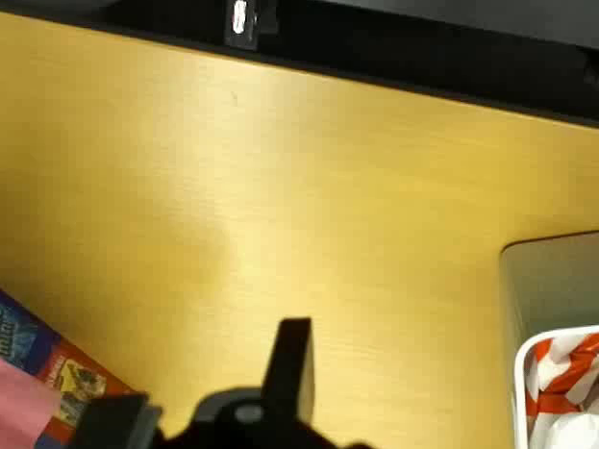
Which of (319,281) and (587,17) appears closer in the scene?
(587,17)

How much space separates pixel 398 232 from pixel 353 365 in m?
0.150

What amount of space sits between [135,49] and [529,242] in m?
0.360

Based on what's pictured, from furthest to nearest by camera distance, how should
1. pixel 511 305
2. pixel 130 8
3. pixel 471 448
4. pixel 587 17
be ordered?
pixel 471 448, pixel 130 8, pixel 511 305, pixel 587 17

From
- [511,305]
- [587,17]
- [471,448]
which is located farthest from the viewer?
[471,448]

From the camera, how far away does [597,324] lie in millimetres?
458

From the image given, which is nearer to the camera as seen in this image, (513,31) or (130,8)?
(513,31)

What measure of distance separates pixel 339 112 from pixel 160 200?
0.577 ft

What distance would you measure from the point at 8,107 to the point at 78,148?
61 mm

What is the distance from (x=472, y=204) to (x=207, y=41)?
25.5 cm

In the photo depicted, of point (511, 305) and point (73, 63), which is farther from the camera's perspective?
point (73, 63)

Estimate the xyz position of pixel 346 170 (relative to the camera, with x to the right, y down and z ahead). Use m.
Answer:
(0.040, -0.045, 0.595)

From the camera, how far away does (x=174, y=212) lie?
0.632 m

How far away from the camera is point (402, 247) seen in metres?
0.618

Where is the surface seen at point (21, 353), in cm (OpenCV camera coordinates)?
(-24.5, 11.6, 65.6)

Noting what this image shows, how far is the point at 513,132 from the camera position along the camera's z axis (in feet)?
1.848

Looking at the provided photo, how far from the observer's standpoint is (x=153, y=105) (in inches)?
23.42

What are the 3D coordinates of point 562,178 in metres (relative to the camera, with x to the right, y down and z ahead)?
(0.221, -0.039, 0.574)

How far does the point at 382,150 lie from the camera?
0.584 m

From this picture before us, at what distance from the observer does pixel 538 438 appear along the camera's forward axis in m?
0.506

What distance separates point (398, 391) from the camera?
0.683m

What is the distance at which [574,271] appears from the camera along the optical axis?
53.8cm

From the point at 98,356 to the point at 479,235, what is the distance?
0.384 meters
